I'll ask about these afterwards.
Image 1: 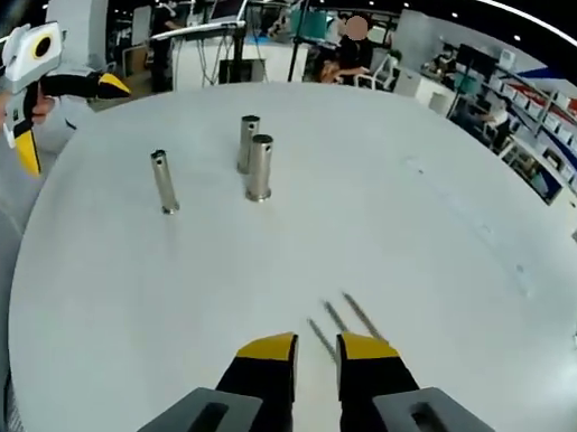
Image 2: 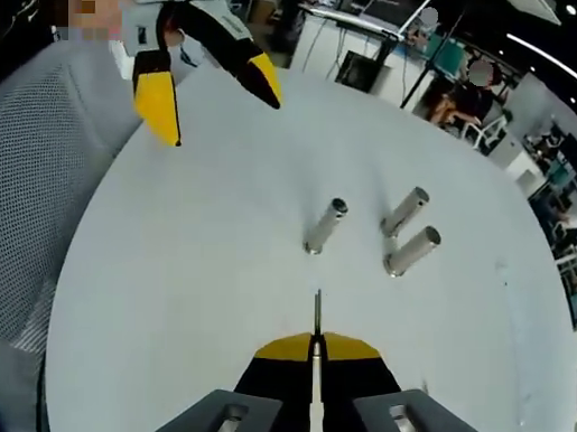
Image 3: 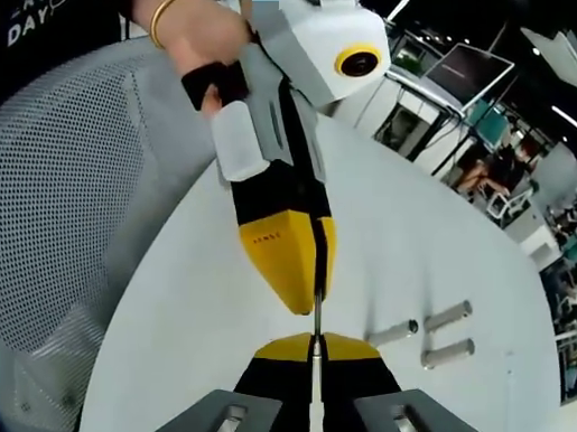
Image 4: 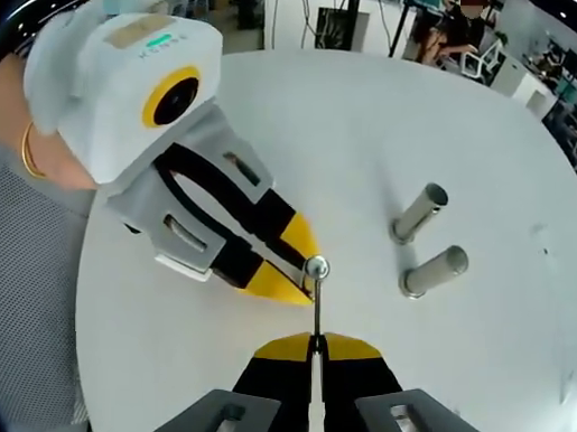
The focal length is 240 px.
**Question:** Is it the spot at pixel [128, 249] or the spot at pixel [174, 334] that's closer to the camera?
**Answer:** The spot at pixel [174, 334] sits closer.

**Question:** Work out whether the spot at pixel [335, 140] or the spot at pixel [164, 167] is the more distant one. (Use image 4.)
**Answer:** It would be the spot at pixel [335, 140].

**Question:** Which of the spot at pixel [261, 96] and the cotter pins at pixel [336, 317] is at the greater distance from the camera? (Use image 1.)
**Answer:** The spot at pixel [261, 96] is deeper.

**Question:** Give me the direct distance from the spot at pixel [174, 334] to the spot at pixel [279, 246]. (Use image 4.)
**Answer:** Roughly 0.111 metres.

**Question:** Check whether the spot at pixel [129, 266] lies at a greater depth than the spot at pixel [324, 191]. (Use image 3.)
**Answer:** yes

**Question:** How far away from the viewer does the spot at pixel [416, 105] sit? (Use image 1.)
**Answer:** It's 0.738 metres away.

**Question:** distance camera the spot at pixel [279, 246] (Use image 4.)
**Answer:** Depth: 0.139 metres.

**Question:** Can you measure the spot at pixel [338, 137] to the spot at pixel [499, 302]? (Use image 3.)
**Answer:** About 0.491 metres apart.

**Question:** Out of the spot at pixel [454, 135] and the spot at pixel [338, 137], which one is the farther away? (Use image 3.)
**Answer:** The farther one is the spot at pixel [454, 135].

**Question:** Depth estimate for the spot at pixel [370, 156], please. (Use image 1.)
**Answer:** Roughly 0.341 metres from the viewpoint.

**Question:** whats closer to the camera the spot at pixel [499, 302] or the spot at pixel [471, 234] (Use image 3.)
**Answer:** The spot at pixel [499, 302].

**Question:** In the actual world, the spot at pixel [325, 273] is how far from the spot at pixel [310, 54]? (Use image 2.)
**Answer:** approx 2.042 metres

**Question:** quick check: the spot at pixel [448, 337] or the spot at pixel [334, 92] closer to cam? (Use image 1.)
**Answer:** Should be the spot at pixel [448, 337].

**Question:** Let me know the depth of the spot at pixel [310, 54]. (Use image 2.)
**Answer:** I'd estimate 1.665 metres.

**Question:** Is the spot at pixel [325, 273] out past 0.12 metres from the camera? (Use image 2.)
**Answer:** yes

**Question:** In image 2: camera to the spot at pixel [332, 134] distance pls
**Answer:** It's roughly 0.342 metres from the lens.

